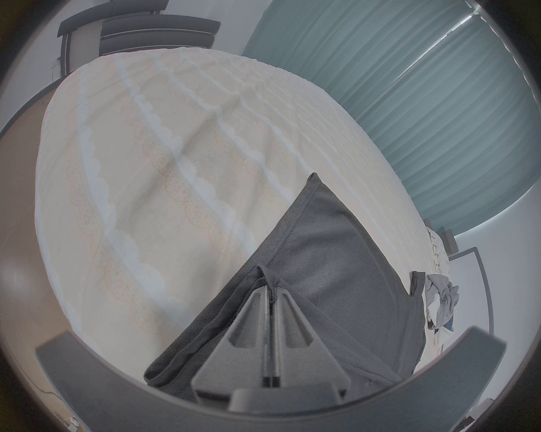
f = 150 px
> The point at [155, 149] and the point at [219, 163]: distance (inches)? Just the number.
2.6
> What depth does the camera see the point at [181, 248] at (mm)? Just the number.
95
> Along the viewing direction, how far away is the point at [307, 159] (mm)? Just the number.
226
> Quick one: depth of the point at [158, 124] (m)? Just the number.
0.119
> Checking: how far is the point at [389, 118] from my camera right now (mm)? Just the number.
875
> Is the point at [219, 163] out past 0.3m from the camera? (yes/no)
No
